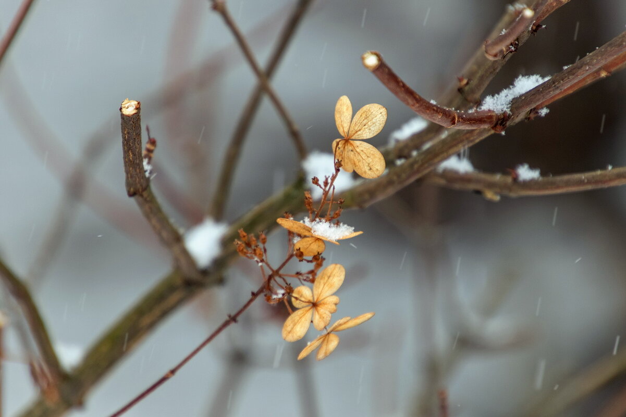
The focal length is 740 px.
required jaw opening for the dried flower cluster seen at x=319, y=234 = 38 millimeters
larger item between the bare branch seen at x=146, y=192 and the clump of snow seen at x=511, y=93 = the bare branch
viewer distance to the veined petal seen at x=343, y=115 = 228 millimeters
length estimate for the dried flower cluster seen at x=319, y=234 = 83 millimeters
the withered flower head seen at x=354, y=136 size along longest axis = 26 millimeters
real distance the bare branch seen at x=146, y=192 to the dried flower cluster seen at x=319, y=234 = 84 millimeters
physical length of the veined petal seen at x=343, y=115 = 13 millimeters
